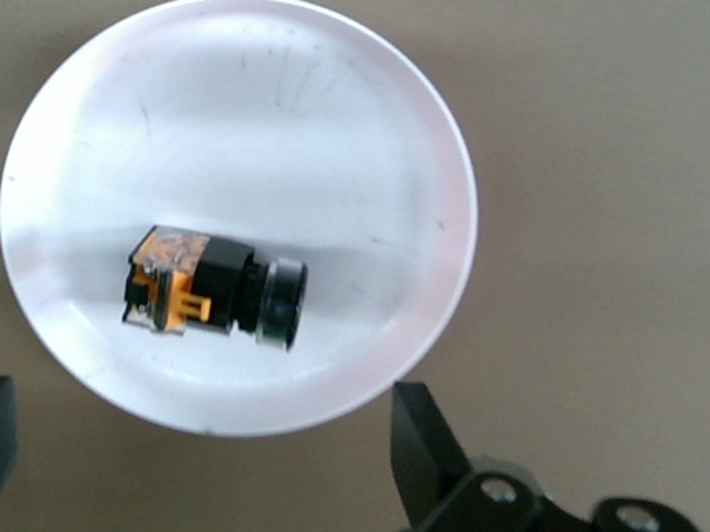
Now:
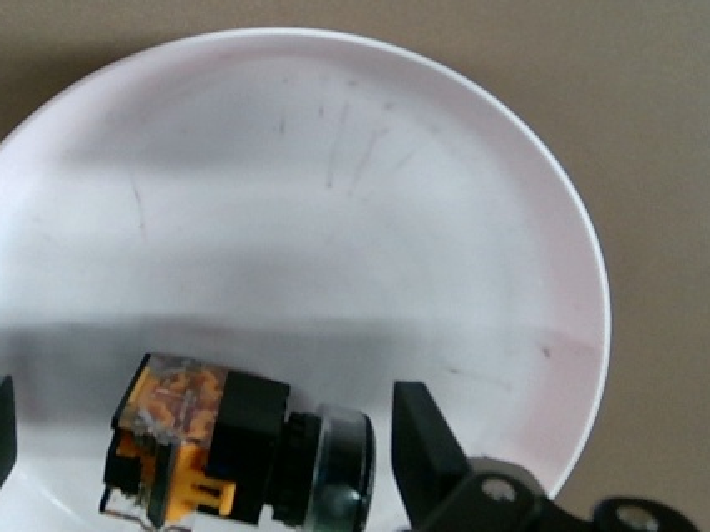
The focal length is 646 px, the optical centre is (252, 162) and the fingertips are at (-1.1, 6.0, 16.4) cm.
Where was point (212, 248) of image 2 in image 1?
[197, 150]
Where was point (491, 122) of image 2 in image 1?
[388, 59]
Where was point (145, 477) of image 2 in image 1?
[151, 298]
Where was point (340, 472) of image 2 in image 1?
[280, 296]
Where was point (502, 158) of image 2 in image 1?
[398, 84]
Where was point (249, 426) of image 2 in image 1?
[220, 265]
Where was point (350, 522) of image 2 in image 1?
[285, 324]
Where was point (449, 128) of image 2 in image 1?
[361, 62]
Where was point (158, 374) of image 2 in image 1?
[162, 237]
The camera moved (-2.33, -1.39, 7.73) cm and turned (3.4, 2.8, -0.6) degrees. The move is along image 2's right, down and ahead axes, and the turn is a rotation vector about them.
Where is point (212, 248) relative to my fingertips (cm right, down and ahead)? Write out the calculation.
In image 1: (197, 150)
Lens distortion: small
With the camera's turn undone = (197, 150) rotated by (-3.4, -2.8, 0.6) degrees = (165, 188)
Shift in y = 188 − 248 = -60 px
Pixels from centre = 188 − 162 = 26 px
Depth = (focal length × move down − pixels from centre × move ahead) ÷ shift = (646 × (-1.39) − 26 × 7.73) ÷ (-60) = (-897.94 − 200.98) ÷ (-60) = -1098.92 ÷ (-60) = 18.3 cm
Right of the camera = (x − centre x) × depth ÷ focal length = (212 − 252) × 18.3 ÷ 646 = -1.1 cm
Down from the camera = (y − centre y) × depth ÷ focal length = (248 − 162) × 18.3 ÷ 646 = 2.4 cm
From the fingertips = (right, down, depth) − fingertips = (-1.1, 2.4, 18.3) − (-1.1, 6.0, 16.4) = (0.0, -3.6, 1.9) cm
Between the fingers? no
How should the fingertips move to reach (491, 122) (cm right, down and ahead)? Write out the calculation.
In image 1: (388, 59)
Lens distortion: small
With the camera's turn undone = (388, 59) rotated by (-3.4, -2.8, 0.6) degrees = (355, 100)
Shift in x = 355 − 491 = -136 px
Pixels from centre = 355 − 252 = 103 px
Depth = (focal length × move right − pixels from centre × move ahead) ÷ shift = (646 × (-2.33) − 103 × 7.73) ÷ (-136) = (-1505.18 − 796.19) ÷ (-136) = -2301.37 ÷ (-136) = 16.9 cm
Right of the camera = (x − centre x) × depth ÷ focal length = (491 − 252) × 16.9 ÷ 646 = 6.3 cm
Down from the camera = (y − centre y) × depth ÷ focal length = (122 − 162) × 16.9 ÷ 646 = -1.0 cm
From the fingertips = (right, down, depth) − fingertips = (6.3, -1.0, 16.9) − (-1.1, 6.0, 16.4) = (7.4, -7.0, 0.5) cm
Between the fingers? no
